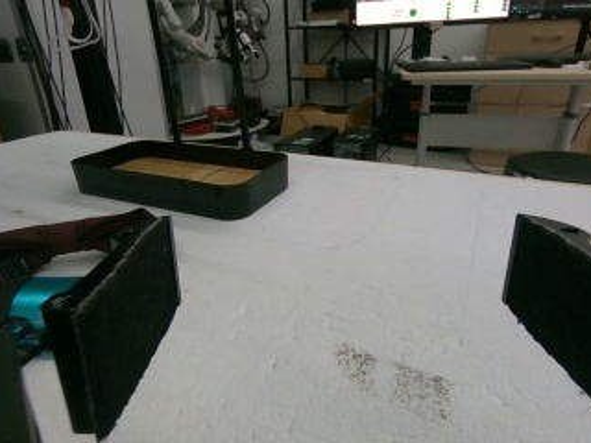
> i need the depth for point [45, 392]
17.3 cm
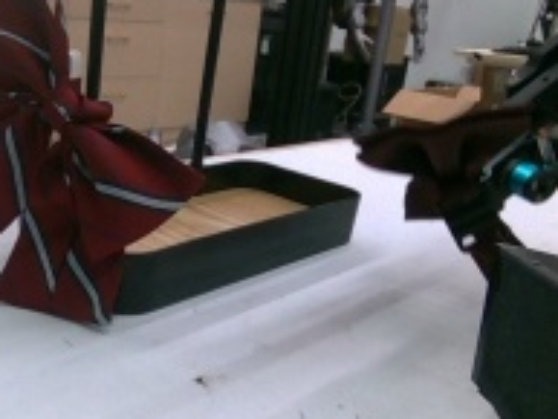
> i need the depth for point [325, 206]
36.9 cm
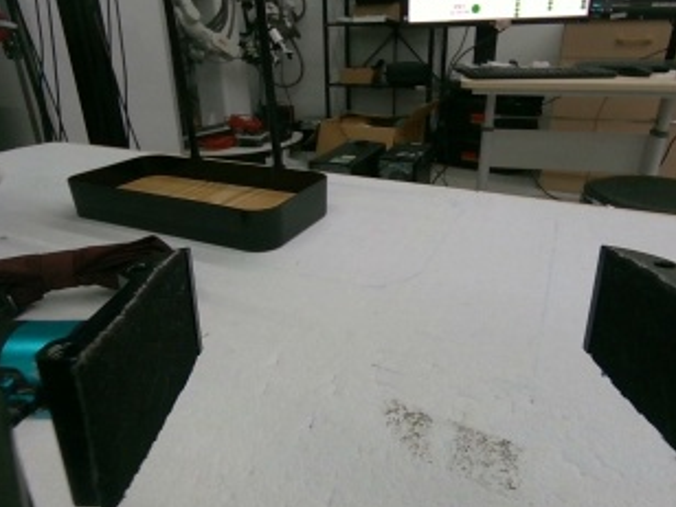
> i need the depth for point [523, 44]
269.8 cm
